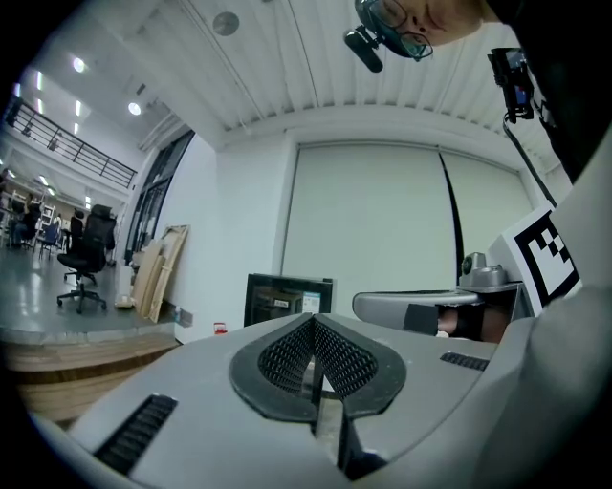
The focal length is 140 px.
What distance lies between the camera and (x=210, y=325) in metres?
1.228

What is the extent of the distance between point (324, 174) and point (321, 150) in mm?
377

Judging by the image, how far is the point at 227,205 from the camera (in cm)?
148.1

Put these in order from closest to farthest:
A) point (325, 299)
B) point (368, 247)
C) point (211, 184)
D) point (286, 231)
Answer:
point (325, 299) → point (368, 247) → point (286, 231) → point (211, 184)

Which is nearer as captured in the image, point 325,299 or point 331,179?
point 325,299

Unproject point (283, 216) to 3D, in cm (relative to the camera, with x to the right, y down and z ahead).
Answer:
(-24.0, -26.4, 137.9)

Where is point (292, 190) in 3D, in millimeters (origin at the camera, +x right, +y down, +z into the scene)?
(-174, -577, 1510)

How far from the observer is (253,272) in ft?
4.050

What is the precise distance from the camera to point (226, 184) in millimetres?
1560

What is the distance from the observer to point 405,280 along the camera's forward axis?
108.9cm

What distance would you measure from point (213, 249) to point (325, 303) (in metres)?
1.394

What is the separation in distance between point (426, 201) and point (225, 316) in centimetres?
230.3

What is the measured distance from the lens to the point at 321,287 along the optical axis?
55.1 centimetres

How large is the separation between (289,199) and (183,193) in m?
1.801

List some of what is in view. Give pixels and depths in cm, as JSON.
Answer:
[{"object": "fridge", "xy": [288, 299], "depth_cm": 57.1}]

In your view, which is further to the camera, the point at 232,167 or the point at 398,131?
the point at 232,167

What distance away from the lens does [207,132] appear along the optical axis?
4.741 ft

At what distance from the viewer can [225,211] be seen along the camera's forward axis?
146.9 centimetres
